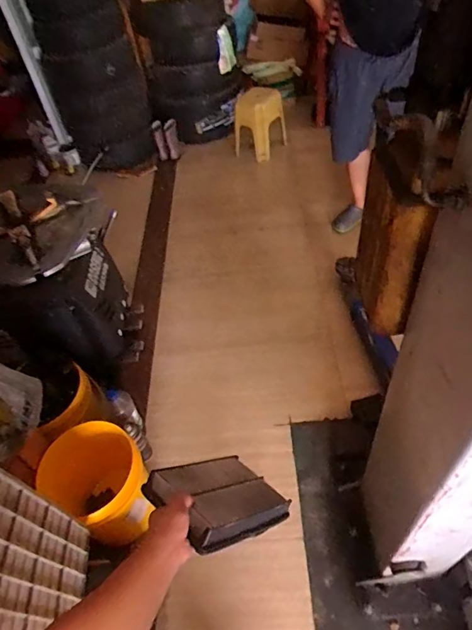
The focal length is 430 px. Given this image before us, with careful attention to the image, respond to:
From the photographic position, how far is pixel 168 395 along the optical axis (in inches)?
74.91

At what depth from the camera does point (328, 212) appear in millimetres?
2597

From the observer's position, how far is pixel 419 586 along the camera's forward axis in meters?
1.298

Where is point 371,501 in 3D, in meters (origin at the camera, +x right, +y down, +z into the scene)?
(0.419, 0.574, 1.336)

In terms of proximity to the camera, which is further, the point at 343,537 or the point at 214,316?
the point at 214,316

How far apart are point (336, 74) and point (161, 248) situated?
1.441 meters

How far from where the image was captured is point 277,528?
1444mm

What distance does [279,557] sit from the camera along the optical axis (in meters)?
1.392

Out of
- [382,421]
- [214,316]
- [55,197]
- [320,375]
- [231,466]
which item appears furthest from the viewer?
[214,316]

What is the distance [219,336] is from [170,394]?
1.264 ft

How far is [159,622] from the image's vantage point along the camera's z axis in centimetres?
130.4

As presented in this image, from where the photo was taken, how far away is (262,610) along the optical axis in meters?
1.319

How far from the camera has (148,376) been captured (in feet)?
6.471

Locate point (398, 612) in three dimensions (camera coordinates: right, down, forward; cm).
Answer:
(47.6, 87.0, 126.5)

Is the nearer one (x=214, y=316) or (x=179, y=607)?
(x=179, y=607)

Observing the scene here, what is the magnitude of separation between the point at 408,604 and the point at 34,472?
1198 mm

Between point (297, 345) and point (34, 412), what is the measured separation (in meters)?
1.309

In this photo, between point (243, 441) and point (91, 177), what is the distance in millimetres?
1888

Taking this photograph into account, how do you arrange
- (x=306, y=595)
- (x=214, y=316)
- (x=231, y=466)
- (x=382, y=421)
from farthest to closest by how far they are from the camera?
(x=214, y=316) > (x=306, y=595) > (x=382, y=421) > (x=231, y=466)

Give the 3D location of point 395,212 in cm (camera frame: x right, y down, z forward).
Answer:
(25.9, -16.6, 70.3)

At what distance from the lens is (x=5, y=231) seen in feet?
4.564

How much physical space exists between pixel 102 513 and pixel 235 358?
992 mm
